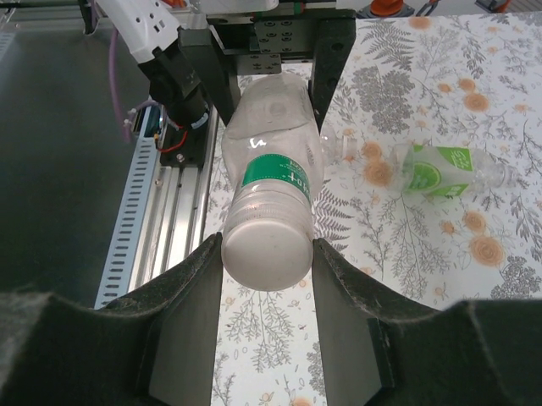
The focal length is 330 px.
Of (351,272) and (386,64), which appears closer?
(351,272)

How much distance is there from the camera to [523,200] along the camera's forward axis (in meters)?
0.46

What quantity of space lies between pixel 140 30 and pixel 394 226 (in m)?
0.41

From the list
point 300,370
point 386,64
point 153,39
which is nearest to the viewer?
point 300,370

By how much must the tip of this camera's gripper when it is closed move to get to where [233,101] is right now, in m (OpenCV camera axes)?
(-0.027, -0.093, 0.098)

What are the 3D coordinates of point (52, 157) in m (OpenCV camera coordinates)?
(-0.369, -0.074, 0.555)

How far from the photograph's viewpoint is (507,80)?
56.3 cm

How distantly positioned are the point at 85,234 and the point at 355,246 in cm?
38.7

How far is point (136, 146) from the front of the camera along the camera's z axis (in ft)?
1.81

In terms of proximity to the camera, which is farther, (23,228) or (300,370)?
(23,228)

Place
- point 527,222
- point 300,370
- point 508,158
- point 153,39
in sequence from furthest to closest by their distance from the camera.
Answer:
1. point 508,158
2. point 527,222
3. point 153,39
4. point 300,370

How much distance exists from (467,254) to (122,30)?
52.5 centimetres

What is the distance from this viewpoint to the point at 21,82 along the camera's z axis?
2.120 feet

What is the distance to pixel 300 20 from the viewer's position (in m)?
0.20

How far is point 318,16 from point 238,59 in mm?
77

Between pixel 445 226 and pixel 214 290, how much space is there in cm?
41.9

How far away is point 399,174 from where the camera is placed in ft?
1.61

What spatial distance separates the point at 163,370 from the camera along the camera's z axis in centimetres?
6.7

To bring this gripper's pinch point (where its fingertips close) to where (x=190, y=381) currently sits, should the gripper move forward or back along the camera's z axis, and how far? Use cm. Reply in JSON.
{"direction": "back", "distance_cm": 6.1}

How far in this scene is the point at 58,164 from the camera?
1.796ft

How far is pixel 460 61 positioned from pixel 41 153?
750 millimetres

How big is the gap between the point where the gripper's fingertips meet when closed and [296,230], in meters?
0.02

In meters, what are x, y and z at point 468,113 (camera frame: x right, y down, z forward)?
(0.319, -0.143, 0.537)

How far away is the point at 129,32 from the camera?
407 millimetres

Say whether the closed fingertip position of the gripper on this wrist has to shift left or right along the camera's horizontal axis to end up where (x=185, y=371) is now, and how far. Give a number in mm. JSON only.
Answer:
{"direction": "left", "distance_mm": 20}

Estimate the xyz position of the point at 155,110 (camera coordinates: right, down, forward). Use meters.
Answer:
(-0.208, -0.162, 0.588)

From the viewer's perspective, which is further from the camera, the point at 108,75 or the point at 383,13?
the point at 383,13
